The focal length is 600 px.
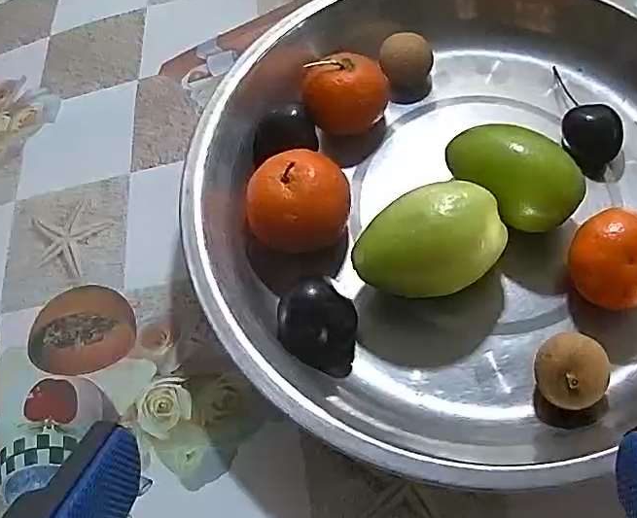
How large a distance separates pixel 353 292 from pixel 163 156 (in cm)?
11.4

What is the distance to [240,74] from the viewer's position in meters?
0.244

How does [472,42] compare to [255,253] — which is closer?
[255,253]

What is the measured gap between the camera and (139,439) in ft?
0.691

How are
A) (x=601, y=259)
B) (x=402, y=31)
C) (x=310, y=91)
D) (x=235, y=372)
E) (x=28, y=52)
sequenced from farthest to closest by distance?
(x=28, y=52)
(x=402, y=31)
(x=310, y=91)
(x=235, y=372)
(x=601, y=259)

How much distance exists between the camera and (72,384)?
225 mm

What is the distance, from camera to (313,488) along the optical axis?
0.195 m

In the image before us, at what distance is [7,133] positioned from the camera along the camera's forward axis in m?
0.298

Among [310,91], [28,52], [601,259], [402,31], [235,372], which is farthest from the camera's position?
[28,52]

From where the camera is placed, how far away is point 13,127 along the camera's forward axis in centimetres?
29.8

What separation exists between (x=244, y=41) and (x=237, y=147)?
91 millimetres

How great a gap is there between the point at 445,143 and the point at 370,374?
0.354ft

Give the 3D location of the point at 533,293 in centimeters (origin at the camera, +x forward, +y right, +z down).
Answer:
(21.5, 8.1, 1.3)

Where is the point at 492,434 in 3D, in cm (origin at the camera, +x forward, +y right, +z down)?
(18.8, 5.8, 5.9)

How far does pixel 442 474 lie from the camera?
0.526ft

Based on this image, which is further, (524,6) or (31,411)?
(524,6)

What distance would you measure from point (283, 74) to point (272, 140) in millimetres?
37

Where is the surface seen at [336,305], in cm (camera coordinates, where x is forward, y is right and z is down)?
(20.2, 0.6, 1.6)

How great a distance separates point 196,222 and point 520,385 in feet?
0.427

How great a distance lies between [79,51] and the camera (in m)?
0.318

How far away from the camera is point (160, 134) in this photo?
0.912 feet

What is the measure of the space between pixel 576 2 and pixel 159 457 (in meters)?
0.268

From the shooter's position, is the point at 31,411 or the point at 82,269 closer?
the point at 31,411
